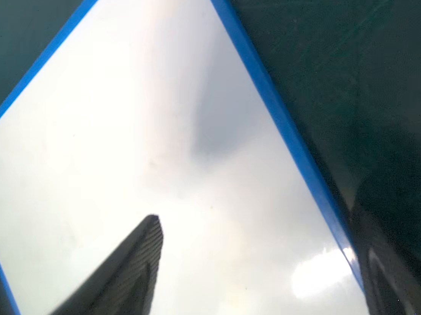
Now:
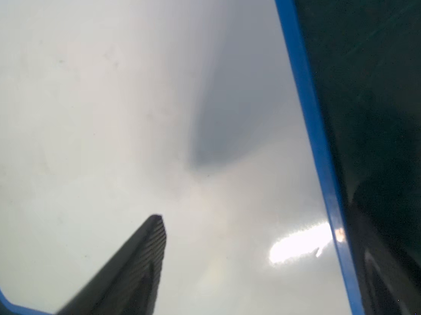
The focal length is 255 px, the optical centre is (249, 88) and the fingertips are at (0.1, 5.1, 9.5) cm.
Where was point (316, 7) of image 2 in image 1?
[297, 14]
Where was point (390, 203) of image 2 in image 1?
[392, 197]
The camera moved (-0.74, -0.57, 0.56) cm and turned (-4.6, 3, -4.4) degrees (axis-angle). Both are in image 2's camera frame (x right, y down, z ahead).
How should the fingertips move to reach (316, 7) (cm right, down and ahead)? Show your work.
Match in image 1: (297, 14)
Lens distortion: small
With the camera's turn undone = (297, 14) rotated by (4.6, -3, 4.4) degrees = (291, -4)
Disparity in x = 291 - 316 = -25 px
Pixels from centre = 291 - 249 = 42 px
Depth = (focal length * move right - pixels from centre * move ahead) / disparity = (255 * (-0.74) - 42 * 0.56) / (-25) = (-188.7 - 23.52) / (-25) = -212.22 / (-25) = 8.5 cm
Right of the camera ~ 2.2 cm
Down from the camera ~ -2.5 cm
Offset = (right, down, depth) - fingertips = (2.2, -2.5, 8.5) - (0.1, 5.1, 9.5) = (2.1, -7.6, -1.0) cm
Is that point where the fingertips would close? no
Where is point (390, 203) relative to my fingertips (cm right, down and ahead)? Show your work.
Match in image 1: (392, 197)
Lens distortion: small
With the camera's turn undone = (392, 197) rotated by (4.6, -3, 4.4) degrees = (363, 181)
Disparity in x = 363 - 390 = -27 px
Pixels from centre = 363 - 249 = 114 px
Depth = (focal length * move right - pixels from centre * move ahead) / disparity = (255 * (-0.74) - 114 * 0.56) / (-27) = (-188.7 - 63.84) / (-27) = -252.54 / (-27) = 9.4 cm
Right of the camera ~ 5.2 cm
Down from the camera ~ 4.0 cm
Offset = (right, down, depth) - fingertips = (5.2, 4.0, 9.4) - (0.1, 5.1, 9.5) = (5.1, -1.1, -0.1) cm
Is that point where the fingertips would close? no
